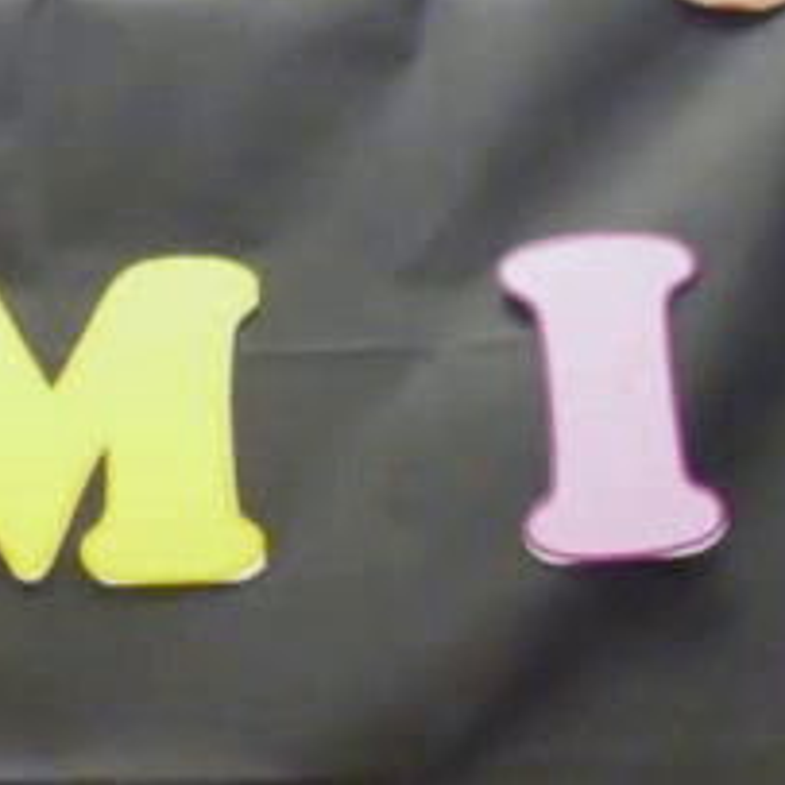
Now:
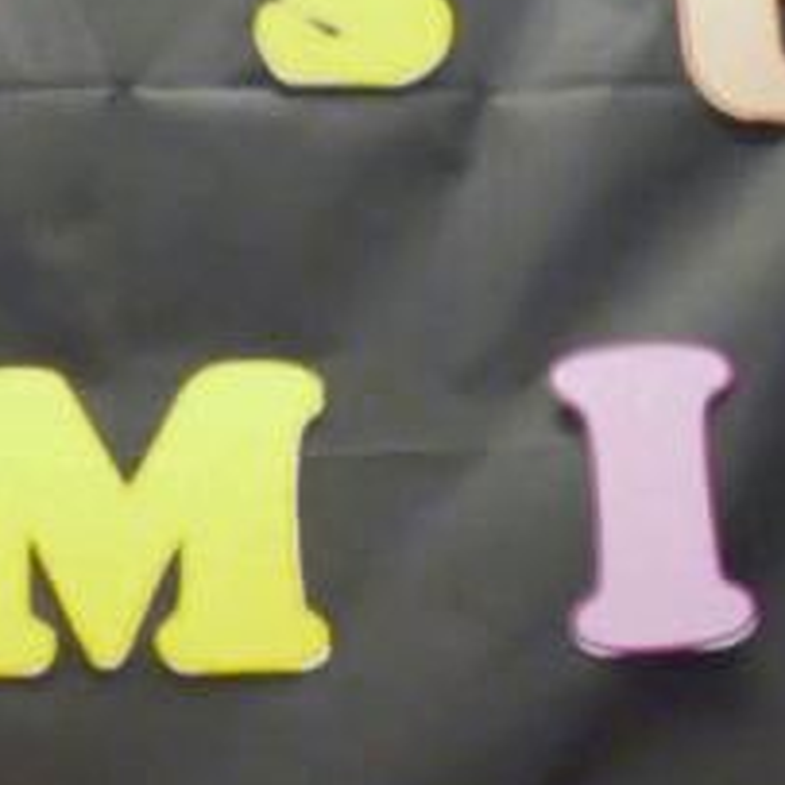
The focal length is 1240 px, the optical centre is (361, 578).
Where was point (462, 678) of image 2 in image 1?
[406, 589]
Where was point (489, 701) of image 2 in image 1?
[435, 614]
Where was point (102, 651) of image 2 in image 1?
[25, 563]
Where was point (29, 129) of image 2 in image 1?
out of view
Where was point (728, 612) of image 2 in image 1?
[693, 517]
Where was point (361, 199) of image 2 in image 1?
[300, 90]
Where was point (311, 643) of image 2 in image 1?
[244, 553]
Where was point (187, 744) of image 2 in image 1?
[113, 662]
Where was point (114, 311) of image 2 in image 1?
[39, 210]
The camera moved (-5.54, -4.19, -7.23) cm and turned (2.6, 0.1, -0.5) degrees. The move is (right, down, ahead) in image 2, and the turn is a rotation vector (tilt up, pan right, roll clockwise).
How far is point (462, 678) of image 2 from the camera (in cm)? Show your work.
Match in image 1: (406, 589)
Lens distortion: too large to triangulate
Depth by eye ≈ 108.1 cm
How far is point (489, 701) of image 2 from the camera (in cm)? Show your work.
Match in image 1: (435, 614)
Lens distortion: too large to triangulate
Depth by eye ≈ 107.5 cm
